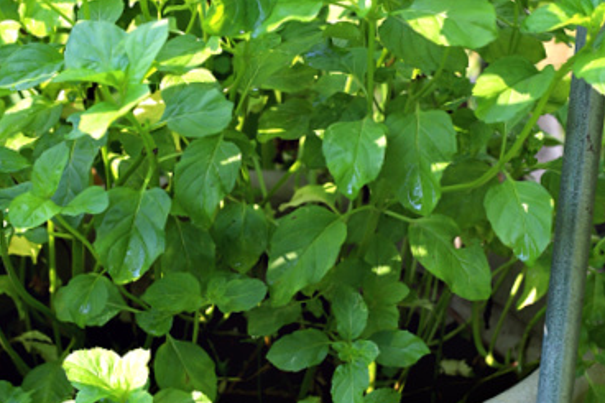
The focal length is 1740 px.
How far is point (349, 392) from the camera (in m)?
0.927
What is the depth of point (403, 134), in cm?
89.6
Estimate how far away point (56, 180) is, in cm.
88.1
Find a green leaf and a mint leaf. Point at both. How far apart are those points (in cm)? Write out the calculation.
Green leaf: at (418, 157), depth ≈ 88.6 cm
Mint leaf: at (303, 250), depth ≈ 91.7 cm
Offset across the image ≈ 7.7 cm
Depth offset = 91.7 − 88.6 = 3.1 cm
Distance = √(offset across the image² + depth offset²) = √(7.7² + 3.1²) = 8.3 cm
